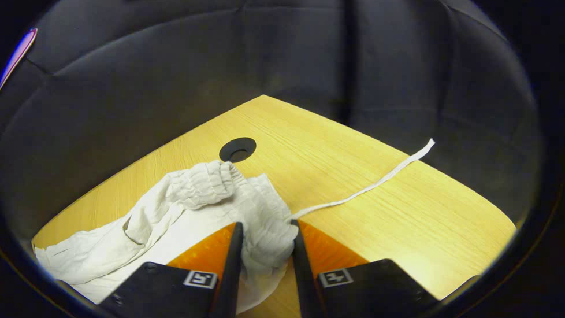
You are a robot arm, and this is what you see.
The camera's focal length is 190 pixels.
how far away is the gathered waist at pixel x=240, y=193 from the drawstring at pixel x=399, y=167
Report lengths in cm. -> 16.4 cm
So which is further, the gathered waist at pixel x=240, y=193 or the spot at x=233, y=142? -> The spot at x=233, y=142
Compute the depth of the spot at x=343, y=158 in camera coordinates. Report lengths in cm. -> 19.6 cm
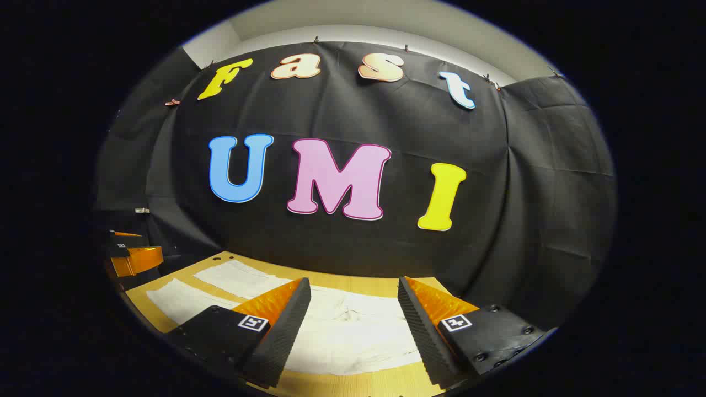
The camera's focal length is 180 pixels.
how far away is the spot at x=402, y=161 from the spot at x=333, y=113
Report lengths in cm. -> 32.3 cm
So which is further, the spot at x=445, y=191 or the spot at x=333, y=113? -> The spot at x=445, y=191
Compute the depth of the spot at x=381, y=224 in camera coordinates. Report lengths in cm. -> 64.5 cm
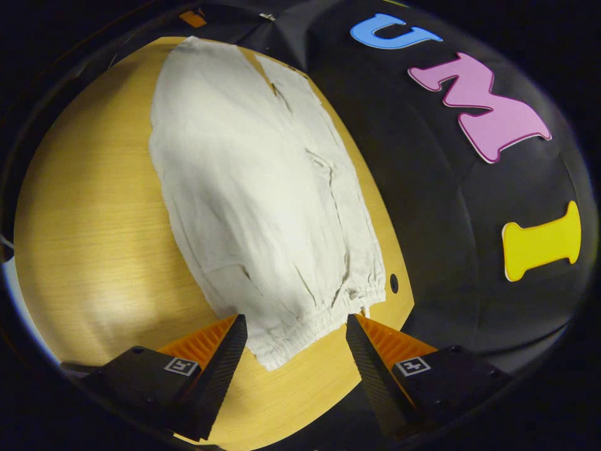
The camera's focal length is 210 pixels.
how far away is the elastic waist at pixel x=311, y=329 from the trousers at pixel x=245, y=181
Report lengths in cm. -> 19.8 cm
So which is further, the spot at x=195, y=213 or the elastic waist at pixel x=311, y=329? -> The elastic waist at pixel x=311, y=329
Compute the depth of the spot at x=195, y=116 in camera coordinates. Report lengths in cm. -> 18.2 cm
